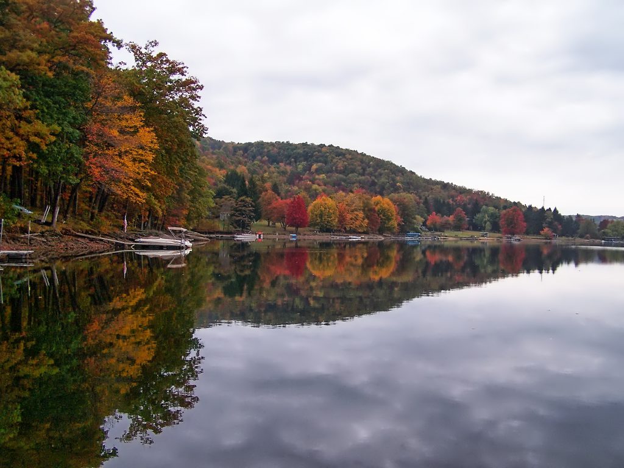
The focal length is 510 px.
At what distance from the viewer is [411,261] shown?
43.8 meters

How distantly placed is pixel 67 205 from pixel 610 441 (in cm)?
3944

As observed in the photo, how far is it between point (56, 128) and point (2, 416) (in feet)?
86.2

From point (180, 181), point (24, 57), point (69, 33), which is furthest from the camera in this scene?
point (180, 181)

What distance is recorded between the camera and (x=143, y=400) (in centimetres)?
815

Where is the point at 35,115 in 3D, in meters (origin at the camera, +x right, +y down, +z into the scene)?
(-16.07, -6.89, 29.42)

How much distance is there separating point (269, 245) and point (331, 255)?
22.4 m

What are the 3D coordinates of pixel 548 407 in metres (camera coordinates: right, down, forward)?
(4.00, 2.94, 8.56)

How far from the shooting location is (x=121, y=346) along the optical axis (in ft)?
36.1

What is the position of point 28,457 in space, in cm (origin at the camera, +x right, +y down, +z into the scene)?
(-345, 273, 616)

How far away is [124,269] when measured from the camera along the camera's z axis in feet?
85.4

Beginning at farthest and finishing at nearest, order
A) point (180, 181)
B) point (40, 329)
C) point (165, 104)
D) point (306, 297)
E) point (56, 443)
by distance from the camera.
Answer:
point (180, 181)
point (165, 104)
point (306, 297)
point (40, 329)
point (56, 443)

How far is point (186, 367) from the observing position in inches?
393

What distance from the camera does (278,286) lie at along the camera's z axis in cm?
2278

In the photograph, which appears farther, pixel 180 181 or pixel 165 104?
pixel 180 181

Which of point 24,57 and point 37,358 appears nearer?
point 37,358

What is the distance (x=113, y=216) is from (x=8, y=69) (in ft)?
76.9

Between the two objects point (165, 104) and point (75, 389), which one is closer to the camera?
point (75, 389)

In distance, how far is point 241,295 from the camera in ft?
65.0

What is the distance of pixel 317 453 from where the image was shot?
6.57m

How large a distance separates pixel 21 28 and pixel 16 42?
1.10 meters

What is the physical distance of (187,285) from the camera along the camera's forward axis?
2147 cm

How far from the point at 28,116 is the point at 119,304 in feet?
61.3
